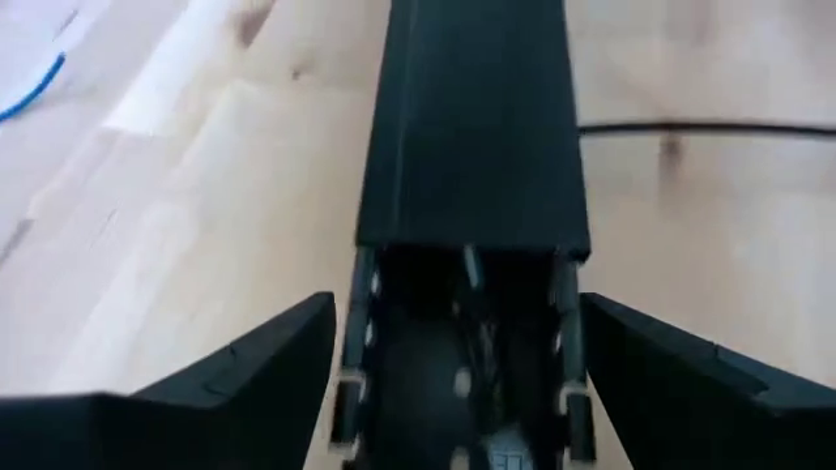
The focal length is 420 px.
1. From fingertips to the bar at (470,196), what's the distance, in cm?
Roughly 3.2cm.
